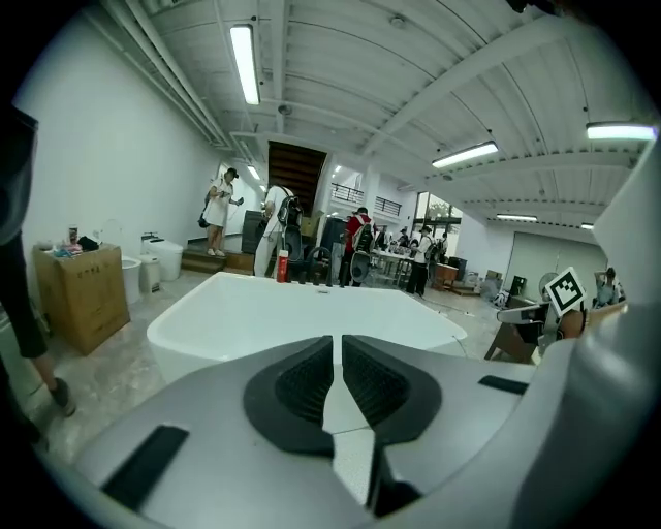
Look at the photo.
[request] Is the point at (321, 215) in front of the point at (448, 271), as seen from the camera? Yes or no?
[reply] yes
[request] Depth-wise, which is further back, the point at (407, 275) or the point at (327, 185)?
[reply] the point at (407, 275)
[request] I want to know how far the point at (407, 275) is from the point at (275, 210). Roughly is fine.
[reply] 331 cm
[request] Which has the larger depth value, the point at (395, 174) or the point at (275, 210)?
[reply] the point at (395, 174)
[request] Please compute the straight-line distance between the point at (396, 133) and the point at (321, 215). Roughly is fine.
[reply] 203 cm
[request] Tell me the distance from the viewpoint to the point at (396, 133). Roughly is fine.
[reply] 212 cm
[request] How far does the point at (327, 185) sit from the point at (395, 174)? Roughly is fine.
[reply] 160 cm
